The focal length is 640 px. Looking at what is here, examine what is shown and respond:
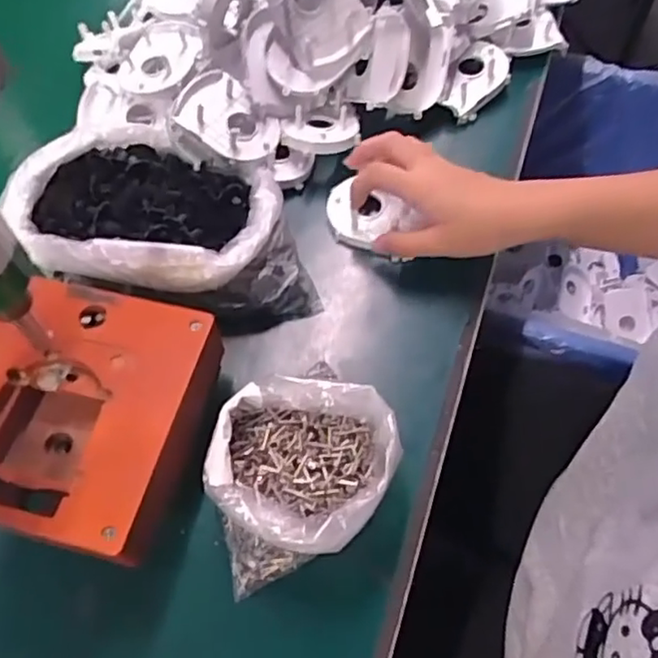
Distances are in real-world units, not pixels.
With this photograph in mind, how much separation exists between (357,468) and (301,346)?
121 mm

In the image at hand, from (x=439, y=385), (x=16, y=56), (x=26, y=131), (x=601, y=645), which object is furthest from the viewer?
(x=26, y=131)

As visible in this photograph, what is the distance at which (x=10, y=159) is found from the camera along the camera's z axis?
3.754 ft

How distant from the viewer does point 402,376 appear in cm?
45.8

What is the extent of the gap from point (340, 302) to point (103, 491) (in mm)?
217

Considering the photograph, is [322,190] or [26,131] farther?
[26,131]

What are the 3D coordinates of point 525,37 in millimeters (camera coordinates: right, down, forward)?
(175, -258, 565)

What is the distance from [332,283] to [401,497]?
6.69 inches

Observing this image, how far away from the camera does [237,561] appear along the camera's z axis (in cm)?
38.6

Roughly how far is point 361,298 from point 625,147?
0.488m

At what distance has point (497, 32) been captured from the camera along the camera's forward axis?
554 millimetres

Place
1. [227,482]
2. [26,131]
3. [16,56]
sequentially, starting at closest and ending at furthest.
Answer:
[227,482]
[16,56]
[26,131]

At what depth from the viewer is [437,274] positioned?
0.493m

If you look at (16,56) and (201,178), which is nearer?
(201,178)

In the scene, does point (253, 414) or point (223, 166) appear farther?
point (223, 166)

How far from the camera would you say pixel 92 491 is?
1.146 feet

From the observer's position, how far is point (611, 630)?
11.32 inches

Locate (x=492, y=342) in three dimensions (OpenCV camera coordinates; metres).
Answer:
(0.164, 0.013, 0.637)

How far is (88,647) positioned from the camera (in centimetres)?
38.0

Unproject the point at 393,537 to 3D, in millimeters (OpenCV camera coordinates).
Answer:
(41, 133, 405)

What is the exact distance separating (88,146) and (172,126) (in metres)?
0.067

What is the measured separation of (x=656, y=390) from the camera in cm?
32.8

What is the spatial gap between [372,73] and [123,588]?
415 mm
